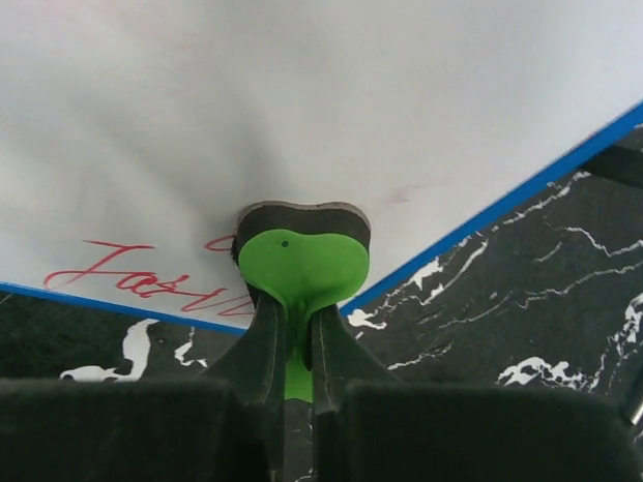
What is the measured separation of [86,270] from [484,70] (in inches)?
5.32

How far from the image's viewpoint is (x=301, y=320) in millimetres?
120

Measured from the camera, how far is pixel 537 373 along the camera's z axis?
0.836 feet

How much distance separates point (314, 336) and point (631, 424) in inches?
10.74

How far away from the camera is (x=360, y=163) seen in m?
0.116

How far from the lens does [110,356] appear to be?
20.0 cm

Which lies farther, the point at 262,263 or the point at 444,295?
the point at 444,295

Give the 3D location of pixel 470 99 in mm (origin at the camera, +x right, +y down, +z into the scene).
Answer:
(36, -34, 109)

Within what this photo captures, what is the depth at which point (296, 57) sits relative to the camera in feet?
0.322

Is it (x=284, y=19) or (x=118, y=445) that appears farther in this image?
(x=284, y=19)

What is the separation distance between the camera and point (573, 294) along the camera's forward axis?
9.47 inches

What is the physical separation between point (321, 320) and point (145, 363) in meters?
0.127

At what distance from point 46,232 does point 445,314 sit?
18.0 cm

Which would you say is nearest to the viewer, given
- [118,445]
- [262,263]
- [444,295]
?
[118,445]

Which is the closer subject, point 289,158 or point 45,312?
point 289,158

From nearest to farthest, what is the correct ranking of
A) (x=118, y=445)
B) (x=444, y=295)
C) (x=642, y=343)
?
(x=118, y=445) < (x=444, y=295) < (x=642, y=343)

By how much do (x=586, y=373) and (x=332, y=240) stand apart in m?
0.226

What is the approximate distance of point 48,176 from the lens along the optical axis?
0.119 m

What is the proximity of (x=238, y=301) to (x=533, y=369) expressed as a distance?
0.586 ft

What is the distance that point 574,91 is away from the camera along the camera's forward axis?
0.364 ft

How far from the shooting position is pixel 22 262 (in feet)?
0.473

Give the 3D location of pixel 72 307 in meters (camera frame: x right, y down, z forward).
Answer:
(-0.108, 0.029, 0.189)

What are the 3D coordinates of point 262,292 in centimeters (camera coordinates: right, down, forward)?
(-1.7, 1.4, 12.6)
